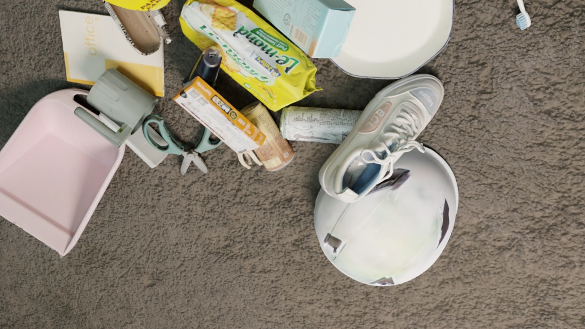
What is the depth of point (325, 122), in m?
0.879
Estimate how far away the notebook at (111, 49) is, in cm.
101.3
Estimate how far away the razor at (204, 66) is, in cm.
90.0
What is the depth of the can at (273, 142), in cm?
95.5
